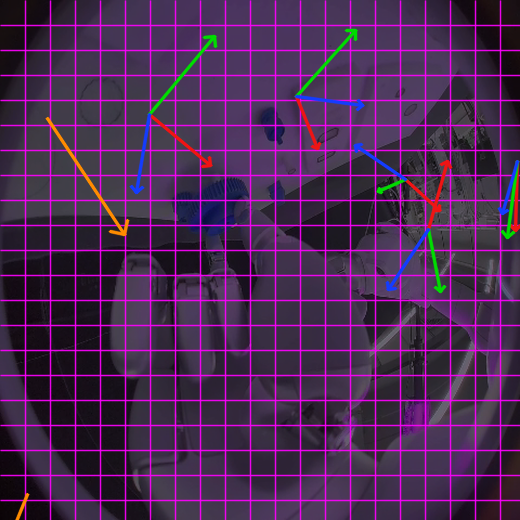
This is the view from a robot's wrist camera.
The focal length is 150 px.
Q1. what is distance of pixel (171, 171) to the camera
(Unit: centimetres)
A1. About 9.7 centimetres.

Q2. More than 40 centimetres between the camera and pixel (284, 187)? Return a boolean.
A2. False

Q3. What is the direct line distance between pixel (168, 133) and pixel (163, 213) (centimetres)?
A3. About 9.0 centimetres.

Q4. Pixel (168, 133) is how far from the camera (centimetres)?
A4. About 6.8 centimetres.

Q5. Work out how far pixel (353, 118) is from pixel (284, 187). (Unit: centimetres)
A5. About 13.4 centimetres.

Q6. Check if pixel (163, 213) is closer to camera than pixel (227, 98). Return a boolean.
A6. False

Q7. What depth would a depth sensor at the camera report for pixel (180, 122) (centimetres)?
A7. About 6.5 centimetres.

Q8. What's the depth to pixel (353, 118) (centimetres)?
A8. About 10.0 centimetres.

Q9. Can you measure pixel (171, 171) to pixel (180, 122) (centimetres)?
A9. About 4.0 centimetres.

